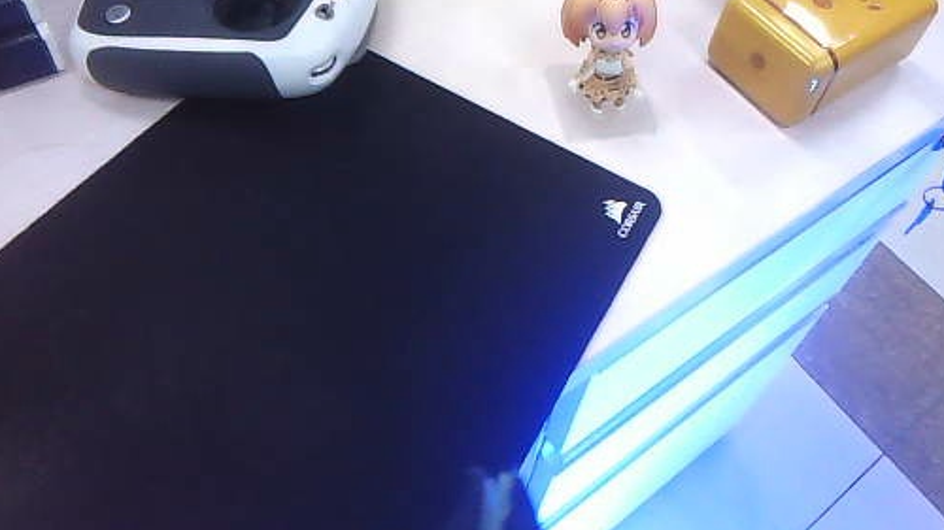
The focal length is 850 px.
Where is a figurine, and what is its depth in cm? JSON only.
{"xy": [610, 2], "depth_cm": 47.6}
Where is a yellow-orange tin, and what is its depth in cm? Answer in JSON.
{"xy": [812, 31], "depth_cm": 54.0}
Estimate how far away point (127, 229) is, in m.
0.436
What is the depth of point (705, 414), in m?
0.913
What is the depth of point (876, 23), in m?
0.558
